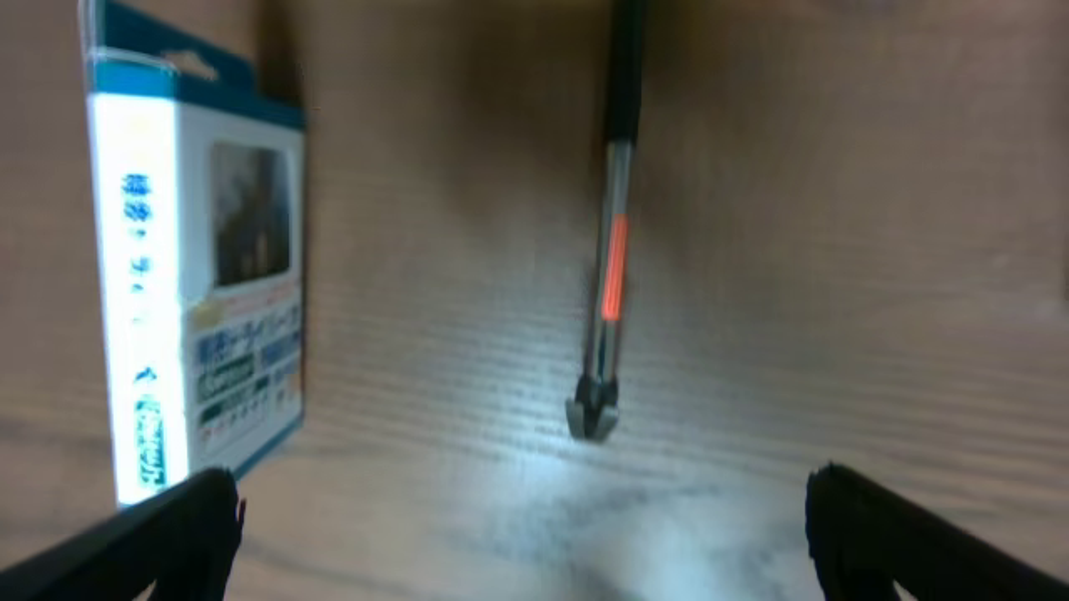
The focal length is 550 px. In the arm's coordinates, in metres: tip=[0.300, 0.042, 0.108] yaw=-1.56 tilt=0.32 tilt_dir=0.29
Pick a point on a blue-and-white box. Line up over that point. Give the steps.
Blue-and-white box: at (197, 144)
Going straight down, the gripper lands at: (564, 342)
Offset right in the image ≈ -0.100 m
Offset up in the image ≈ 0.067 m
Image right, in the arm's axes = (cos(yaw), sin(yaw)) = (cos(-1.56), sin(-1.56)) = (0.011, -1.000)
Image up, in the arm's axes = (-sin(yaw), cos(yaw)) = (1.000, 0.011)
Move = offset right × image right + offset up × image up = -0.100 × (0.011, -1.000) + 0.067 × (1.000, 0.011) = (0.066, 0.101) m
New position = tip + move = (0.300, 0.042) + (0.066, 0.101) = (0.366, 0.143) m
Length of the move = √(0.066² + 0.101²) = 0.121 m
Lined up before moving (within 0.02 m)? 0.121 ≥ 0.02, so no
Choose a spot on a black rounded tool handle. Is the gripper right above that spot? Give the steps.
Black rounded tool handle: at (632, 34)
Going straight down, the gripper lands at: (564, 342)
Offset right in the image ≈ 0.021 m
Offset up in the image ≈ 0.113 m
Image right, in the arm's axes = (cos(yaw), sin(yaw)) = (cos(-1.56), sin(-1.56)) = (0.011, -1.000)
Image up, in the arm's axes = (-sin(yaw), cos(yaw)) = (1.000, 0.011)
Move = offset right × image right + offset up × image up = 0.021 × (0.011, -1.000) + 0.113 × (1.000, 0.011) = (0.113, -0.020) m
New position = tip + move = (0.300, 0.042) + (0.113, -0.020) = (0.413, 0.022) m
Length of the move = √(0.113² + (-0.020)²) = 0.115 m
Lined up (within 0.02 m)? 0.115 ≥ 0.02, so no
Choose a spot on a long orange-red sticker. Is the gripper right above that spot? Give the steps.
Long orange-red sticker: at (618, 242)
Going straight down, the gripper lands at: (564, 342)
Offset right in the image ≈ 0.018 m
Offset up in the image ≈ 0.041 m
Image right, in the arm's axes = (cos(yaw), sin(yaw)) = (cos(-1.56), sin(-1.56)) = (0.011, -1.000)
Image up, in the arm's axes = (-sin(yaw), cos(yaw)) = (1.000, 0.011)
Move = offset right × image right + offset up × image up = 0.018 × (0.011, -1.000) + 0.041 × (1.000, 0.011) = (0.041, -0.018) m
New position = tip + move = (0.300, 0.042) + (0.041, -0.018) = (0.341, 0.024) m
Length of the move = √(0.041² + (-0.018)²) = 0.045 m
Lined up (within 0.02 m)? 0.045 ≥ 0.02, so no
